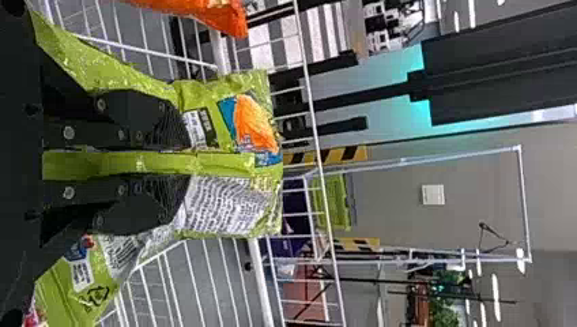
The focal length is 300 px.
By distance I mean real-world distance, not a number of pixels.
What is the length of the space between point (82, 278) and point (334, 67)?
144.7 cm

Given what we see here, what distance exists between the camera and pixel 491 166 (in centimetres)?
168.3

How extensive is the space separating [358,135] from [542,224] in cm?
112.4

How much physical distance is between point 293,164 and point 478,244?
122.1 cm

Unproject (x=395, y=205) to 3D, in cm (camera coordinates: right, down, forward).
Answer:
(68.9, 27.6, 190.0)

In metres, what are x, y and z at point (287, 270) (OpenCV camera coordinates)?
(-0.006, 0.808, 2.200)

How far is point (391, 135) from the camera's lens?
187.1cm

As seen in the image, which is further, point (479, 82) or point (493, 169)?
point (493, 169)

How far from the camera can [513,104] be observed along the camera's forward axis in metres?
1.060

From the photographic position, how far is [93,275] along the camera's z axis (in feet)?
0.468

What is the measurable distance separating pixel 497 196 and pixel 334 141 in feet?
3.318

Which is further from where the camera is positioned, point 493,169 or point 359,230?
point 359,230

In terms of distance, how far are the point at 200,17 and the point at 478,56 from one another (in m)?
1.124

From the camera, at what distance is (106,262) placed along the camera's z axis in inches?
5.84

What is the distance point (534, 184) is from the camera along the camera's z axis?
1612 mm

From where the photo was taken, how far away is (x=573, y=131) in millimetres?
1533

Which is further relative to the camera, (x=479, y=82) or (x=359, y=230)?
(x=359, y=230)

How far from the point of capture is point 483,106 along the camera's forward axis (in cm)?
108.8

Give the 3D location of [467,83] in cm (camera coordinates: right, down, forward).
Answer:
(63.6, -27.9, 103.9)

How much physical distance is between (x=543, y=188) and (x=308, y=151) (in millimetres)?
1354

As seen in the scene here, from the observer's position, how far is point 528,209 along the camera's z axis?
64.37 inches
